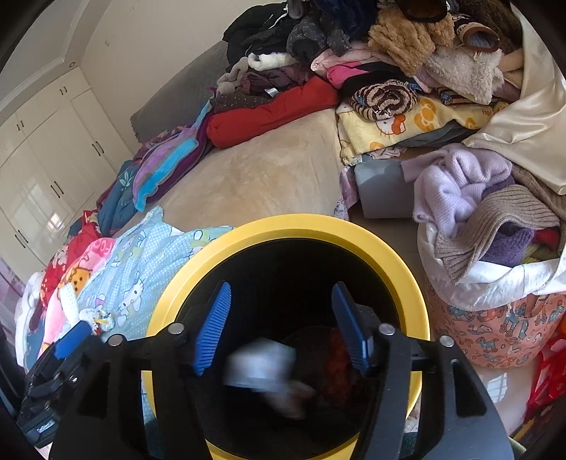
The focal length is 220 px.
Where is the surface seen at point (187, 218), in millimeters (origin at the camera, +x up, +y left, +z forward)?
(33, 218, 470)

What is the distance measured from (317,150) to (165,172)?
572 mm

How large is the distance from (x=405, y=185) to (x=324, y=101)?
39.5cm

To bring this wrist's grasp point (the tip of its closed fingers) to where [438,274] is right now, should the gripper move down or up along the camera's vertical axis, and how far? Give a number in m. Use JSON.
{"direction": "down", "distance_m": 0.032}

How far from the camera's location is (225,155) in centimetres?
71.9

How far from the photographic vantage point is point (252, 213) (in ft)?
1.325

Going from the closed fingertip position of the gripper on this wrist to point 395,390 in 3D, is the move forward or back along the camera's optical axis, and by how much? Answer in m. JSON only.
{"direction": "back", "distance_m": 0.087}

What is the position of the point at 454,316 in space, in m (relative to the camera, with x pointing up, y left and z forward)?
(-0.169, -0.346, 0.305)

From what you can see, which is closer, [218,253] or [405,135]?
[218,253]

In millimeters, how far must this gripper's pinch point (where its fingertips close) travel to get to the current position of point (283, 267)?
139

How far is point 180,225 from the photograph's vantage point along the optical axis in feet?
1.522

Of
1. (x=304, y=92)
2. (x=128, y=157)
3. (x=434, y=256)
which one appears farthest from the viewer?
(x=128, y=157)

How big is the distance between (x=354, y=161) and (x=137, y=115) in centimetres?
229.6

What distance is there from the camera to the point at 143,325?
270 mm

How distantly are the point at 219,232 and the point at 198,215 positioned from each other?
11.9 cm

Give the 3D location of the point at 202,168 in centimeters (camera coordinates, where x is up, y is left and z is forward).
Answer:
(23.5, 28.8, 73.6)

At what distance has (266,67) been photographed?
0.664 meters

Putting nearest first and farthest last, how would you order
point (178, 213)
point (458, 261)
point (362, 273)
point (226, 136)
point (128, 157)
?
point (362, 273) < point (458, 261) < point (178, 213) < point (226, 136) < point (128, 157)

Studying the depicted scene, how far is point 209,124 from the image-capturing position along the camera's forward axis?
753mm

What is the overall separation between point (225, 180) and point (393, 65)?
0.609 meters

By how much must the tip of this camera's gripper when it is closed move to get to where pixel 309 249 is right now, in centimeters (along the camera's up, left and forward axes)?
(1.7, -3.0, 11.4)

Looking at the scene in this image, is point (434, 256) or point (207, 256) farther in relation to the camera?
point (434, 256)

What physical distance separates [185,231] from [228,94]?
620 millimetres

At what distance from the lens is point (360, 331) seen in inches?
2.80

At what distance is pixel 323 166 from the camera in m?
0.602

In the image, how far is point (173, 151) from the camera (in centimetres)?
75.6
